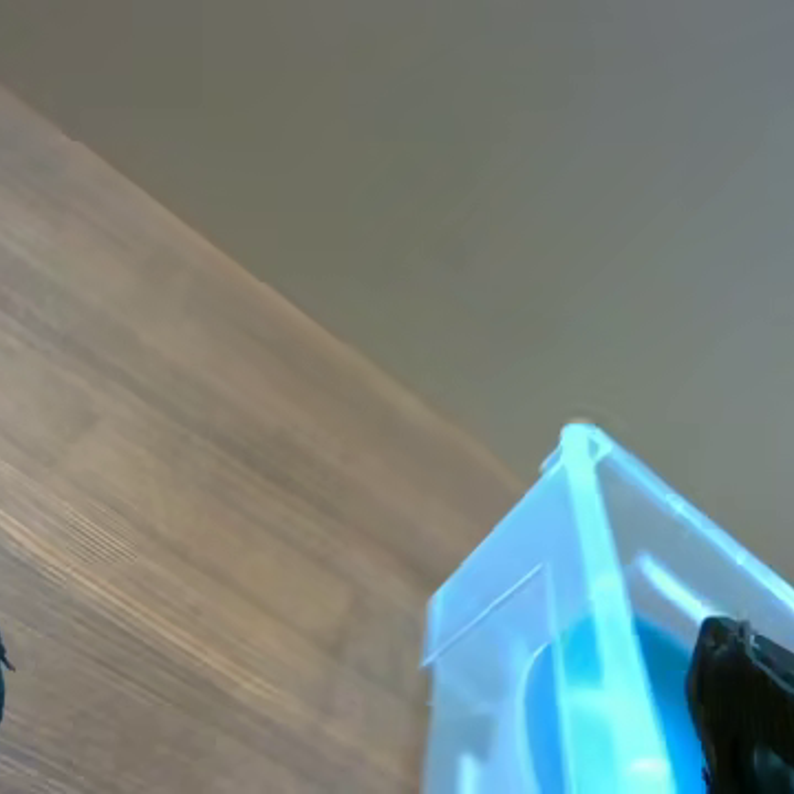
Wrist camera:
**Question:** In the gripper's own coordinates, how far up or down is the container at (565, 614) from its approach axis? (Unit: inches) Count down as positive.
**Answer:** 5.1

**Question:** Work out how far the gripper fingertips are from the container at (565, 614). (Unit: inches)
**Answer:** 8.4

